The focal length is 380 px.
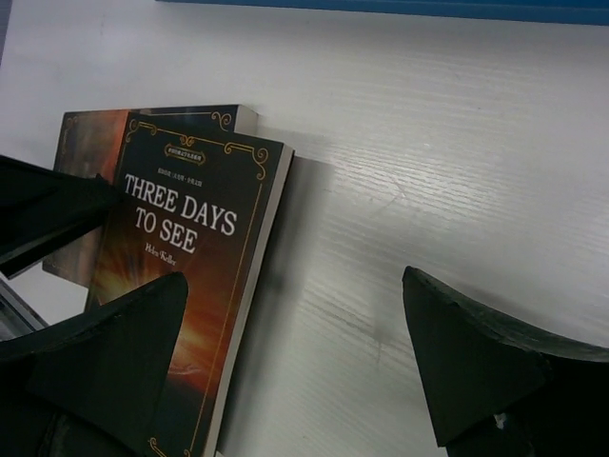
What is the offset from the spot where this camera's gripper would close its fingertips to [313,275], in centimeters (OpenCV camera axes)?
(0.9, 0.6, 6.8)

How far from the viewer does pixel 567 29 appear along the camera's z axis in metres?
0.159

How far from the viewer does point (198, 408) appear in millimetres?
216

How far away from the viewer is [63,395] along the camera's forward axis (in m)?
0.076

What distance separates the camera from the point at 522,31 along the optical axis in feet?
0.550

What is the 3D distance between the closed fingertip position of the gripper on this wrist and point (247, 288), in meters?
0.065

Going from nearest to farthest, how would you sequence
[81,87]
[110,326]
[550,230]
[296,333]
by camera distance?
[110,326] → [550,230] → [296,333] → [81,87]

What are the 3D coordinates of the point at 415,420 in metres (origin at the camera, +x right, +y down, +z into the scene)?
(0.054, 0.093, 0.184)

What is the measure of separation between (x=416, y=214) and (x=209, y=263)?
0.385 feet

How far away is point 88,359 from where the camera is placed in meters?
0.084

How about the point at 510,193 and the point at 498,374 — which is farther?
the point at 510,193

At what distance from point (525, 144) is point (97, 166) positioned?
0.299 metres

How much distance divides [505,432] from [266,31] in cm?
24.8

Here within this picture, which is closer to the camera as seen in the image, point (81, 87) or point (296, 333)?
point (296, 333)

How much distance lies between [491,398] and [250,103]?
0.220 metres

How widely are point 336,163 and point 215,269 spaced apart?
9.1cm

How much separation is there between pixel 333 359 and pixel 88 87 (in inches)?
13.02

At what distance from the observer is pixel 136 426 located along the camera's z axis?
0.106m

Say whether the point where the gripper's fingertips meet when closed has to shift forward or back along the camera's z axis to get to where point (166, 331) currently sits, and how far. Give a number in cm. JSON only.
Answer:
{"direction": "back", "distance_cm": 2.1}

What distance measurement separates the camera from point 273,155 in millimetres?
197

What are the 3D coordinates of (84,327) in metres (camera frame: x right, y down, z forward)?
(-0.053, 0.023, 0.090)

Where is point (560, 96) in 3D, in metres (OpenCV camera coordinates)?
(0.109, -0.058, 0.159)

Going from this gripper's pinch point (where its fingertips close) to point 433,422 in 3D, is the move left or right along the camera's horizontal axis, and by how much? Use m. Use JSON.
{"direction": "right", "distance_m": 0.044}

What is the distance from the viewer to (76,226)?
0.264 metres

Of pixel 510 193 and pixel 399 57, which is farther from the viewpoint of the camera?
pixel 399 57

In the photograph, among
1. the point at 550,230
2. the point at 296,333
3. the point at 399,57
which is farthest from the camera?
the point at 296,333

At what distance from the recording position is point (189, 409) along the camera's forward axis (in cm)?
21.9
